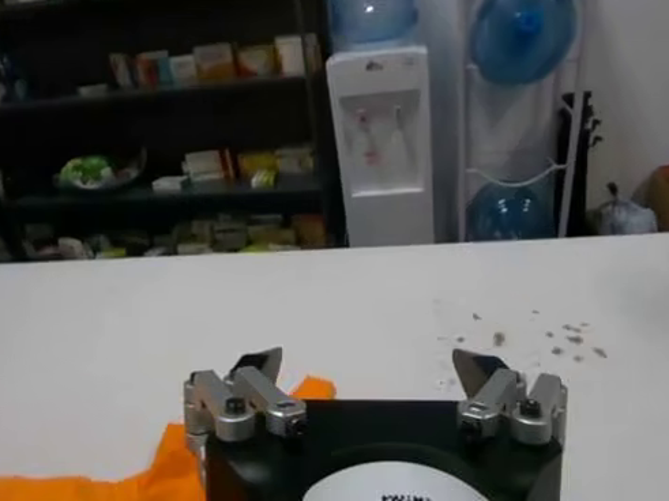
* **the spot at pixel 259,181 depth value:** 5 feet
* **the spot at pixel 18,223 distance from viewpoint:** 6 feet
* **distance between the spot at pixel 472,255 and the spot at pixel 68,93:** 6 feet
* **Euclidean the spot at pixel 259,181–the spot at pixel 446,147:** 2 feet
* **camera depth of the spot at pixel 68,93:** 6 feet
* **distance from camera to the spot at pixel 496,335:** 1 foot
